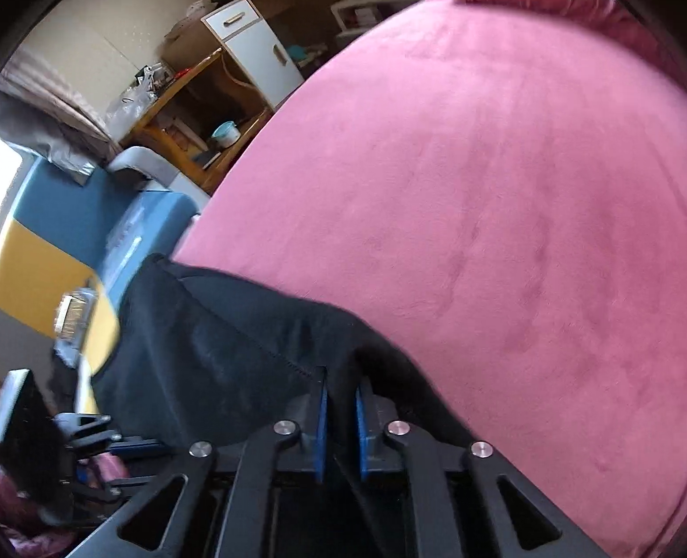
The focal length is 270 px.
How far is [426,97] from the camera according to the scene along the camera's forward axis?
0.22m

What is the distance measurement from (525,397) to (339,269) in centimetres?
13.3

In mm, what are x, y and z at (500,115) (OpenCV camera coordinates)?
(140, -150, 183)

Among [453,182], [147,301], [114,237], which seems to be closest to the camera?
[453,182]

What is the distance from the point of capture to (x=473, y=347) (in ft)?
0.41

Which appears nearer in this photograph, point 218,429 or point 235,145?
point 218,429

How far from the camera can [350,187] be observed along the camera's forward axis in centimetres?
20.0

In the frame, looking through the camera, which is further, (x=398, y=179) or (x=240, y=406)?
(x=398, y=179)

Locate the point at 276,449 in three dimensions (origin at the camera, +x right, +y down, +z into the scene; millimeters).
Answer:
(-19, 47, 63)

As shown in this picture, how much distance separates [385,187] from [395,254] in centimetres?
5.8

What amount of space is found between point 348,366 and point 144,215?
0.88 metres

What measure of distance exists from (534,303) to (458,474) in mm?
105

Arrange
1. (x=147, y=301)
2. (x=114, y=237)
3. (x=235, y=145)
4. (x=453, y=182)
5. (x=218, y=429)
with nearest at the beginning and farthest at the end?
1. (x=218, y=429)
2. (x=453, y=182)
3. (x=147, y=301)
4. (x=114, y=237)
5. (x=235, y=145)

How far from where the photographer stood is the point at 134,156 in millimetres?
547

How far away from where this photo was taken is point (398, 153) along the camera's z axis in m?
0.20

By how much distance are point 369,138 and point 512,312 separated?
0.601 ft

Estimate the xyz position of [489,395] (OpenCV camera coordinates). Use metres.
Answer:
(0.074, 0.057, 0.114)

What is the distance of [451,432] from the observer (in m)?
0.10

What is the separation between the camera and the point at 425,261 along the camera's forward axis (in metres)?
0.15

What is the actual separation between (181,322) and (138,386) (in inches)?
3.68

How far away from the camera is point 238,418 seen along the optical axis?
0.14 metres

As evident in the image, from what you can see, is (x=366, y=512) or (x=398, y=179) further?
(x=398, y=179)

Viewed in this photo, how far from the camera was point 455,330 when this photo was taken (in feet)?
0.44
